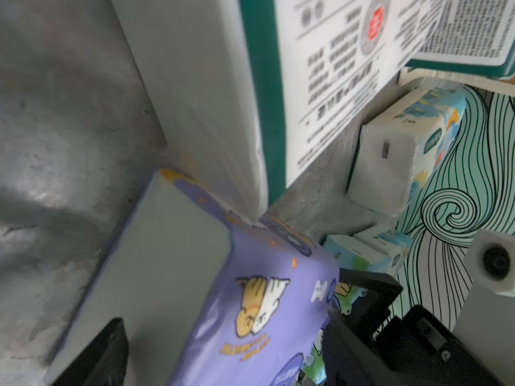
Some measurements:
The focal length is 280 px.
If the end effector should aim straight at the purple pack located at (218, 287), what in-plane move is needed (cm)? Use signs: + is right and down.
(-0.2, -2.0)
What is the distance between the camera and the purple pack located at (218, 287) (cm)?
8.5
